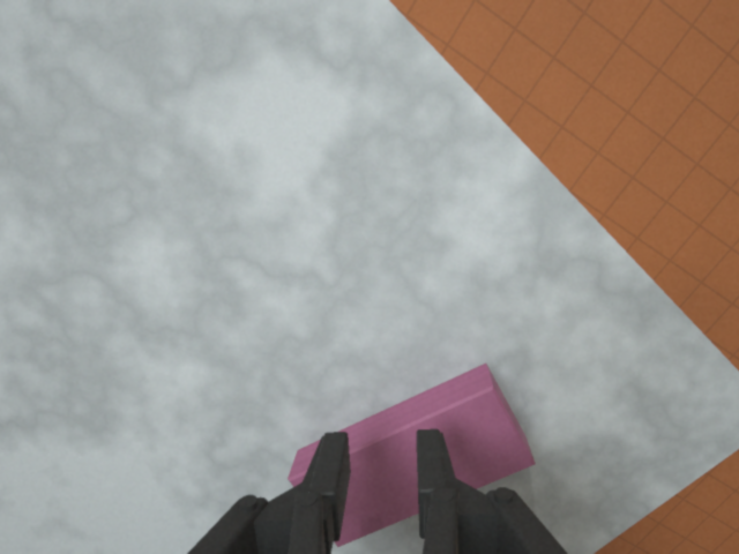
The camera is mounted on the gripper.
The block seen at (393, 449) lies at a distance from the spot at (532, 366) of about 64 millimeters.
From the lens, the block seen at (393, 449) is about 185 millimeters away.
The spot at (652, 356) and the spot at (622, 119) are 92 millimeters apart.
The segment joining the spot at (28, 290) and the spot at (198, 315) has a length of 65 millimeters.
